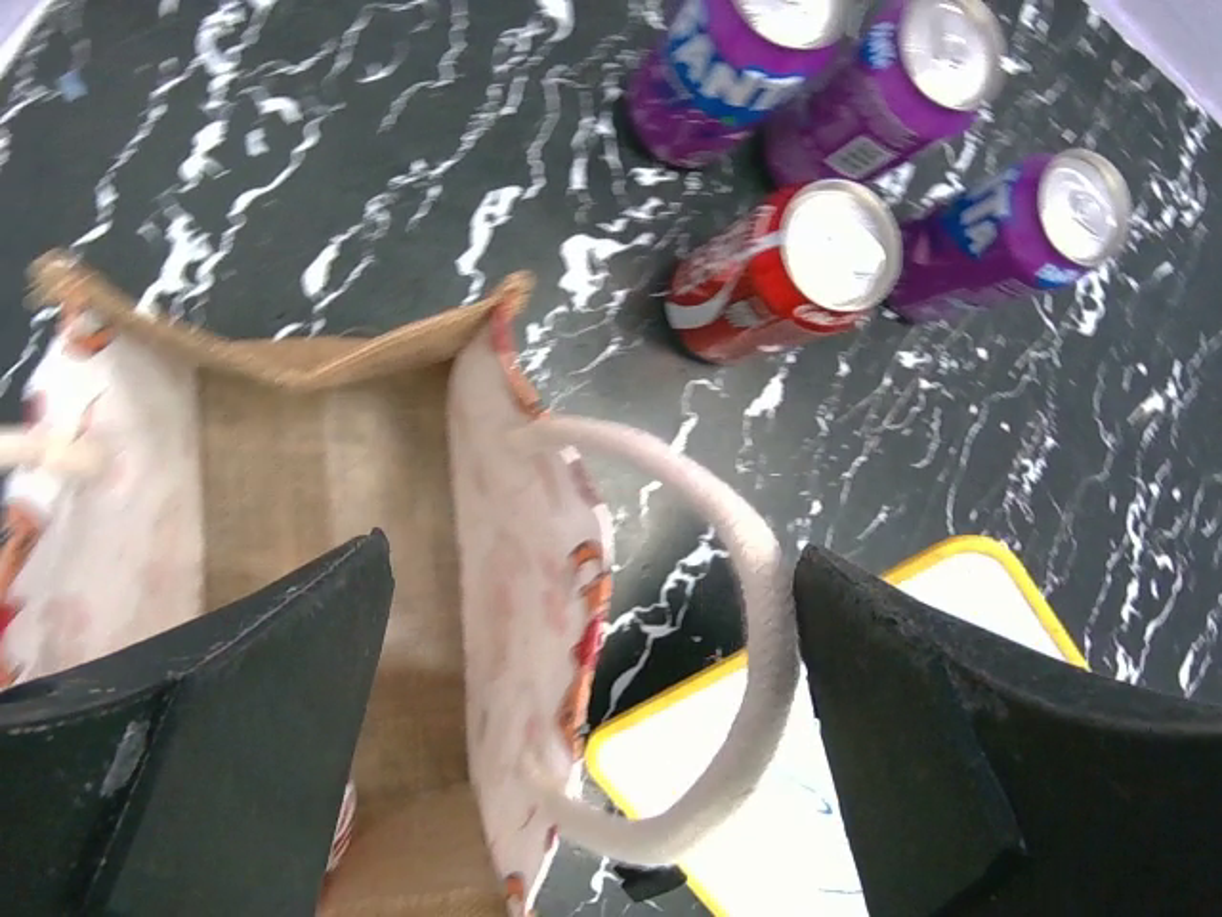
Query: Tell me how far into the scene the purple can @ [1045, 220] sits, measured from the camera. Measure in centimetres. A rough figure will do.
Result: About 33 centimetres from the camera.
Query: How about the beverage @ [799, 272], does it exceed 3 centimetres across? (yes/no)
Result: Yes
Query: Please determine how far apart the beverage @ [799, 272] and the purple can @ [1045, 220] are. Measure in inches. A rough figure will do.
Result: ~5 inches
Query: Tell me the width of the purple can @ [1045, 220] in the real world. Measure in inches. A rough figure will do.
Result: Just about 2 inches.
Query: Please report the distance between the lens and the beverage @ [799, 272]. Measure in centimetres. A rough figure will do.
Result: Its depth is about 29 centimetres.
